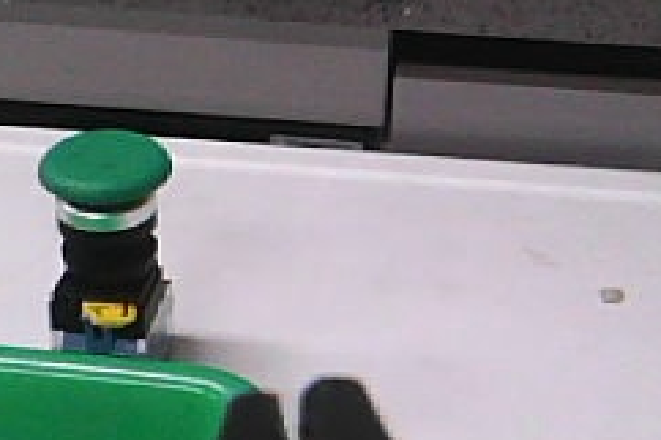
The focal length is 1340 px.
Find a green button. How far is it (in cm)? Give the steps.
Position in the image: (102, 168)
Edges: (39, 170), (170, 170)
Size in the image = 170 - 39 = 131 px
Physical size ~ 3.7 cm
Distance = focal length * physical size / size in the image = 1340 * 3.7 / 131 = 37.8 cm
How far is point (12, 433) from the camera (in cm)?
38.5
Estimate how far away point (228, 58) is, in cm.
56.1
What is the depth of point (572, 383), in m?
0.425
